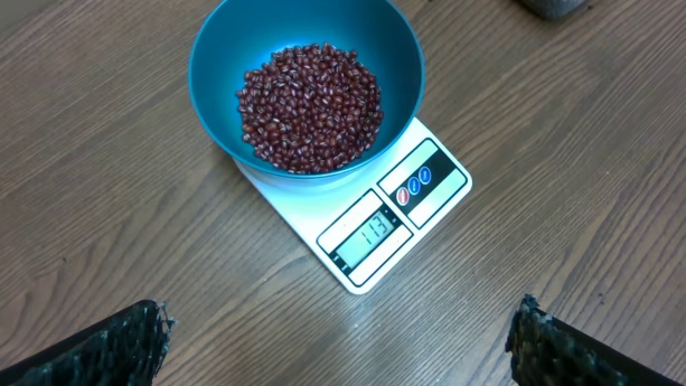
Query: How far into the scene is the spot at x=292, y=220, counting from the camera in centimeters?
Result: Around 30.6 cm.
Query: Pick the farther one: the spot at x=579, y=41 or the spot at x=337, y=161.
Result: The spot at x=579, y=41.
Query: I want to know how far the spot at x=579, y=41 is from the spot at x=445, y=12. (Unit: centimeters)
Result: Around 15.0 cm.
Query: does the camera sit more than 60 cm from the spot at x=445, y=12
Yes or no?
Result: No.
Query: Tell me the distance from the camera to the spot at x=261, y=237. (Unit: centimeters)
Result: Around 32.3 cm.
Query: Depth of the spot at x=65, y=43 minus depth of the spot at x=466, y=360 in centimeters?
Result: Around 6.6 cm.
Query: Next, the distance between the spot at x=292, y=220 and the spot at x=466, y=360. (Unit: centimeters)
Result: Around 18.7 cm.
